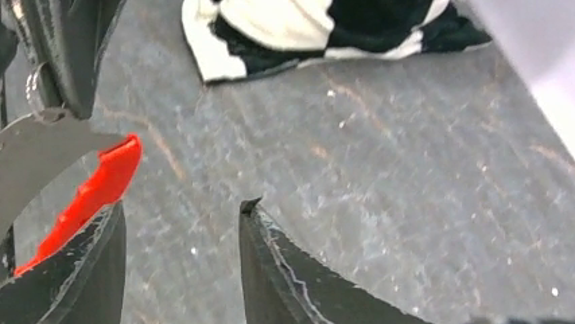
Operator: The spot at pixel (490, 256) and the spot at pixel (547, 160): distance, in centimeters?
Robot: Looks like 19.7 centimeters.
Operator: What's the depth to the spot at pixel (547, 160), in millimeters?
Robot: 800 millimeters.
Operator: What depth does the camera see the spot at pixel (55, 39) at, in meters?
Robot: It's about 0.197 meters away.
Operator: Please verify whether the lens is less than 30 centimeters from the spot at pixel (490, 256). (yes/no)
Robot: no
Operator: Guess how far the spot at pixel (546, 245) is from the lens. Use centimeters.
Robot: About 71.3 centimeters.
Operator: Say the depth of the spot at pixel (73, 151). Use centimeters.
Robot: Its depth is about 22.3 centimeters.
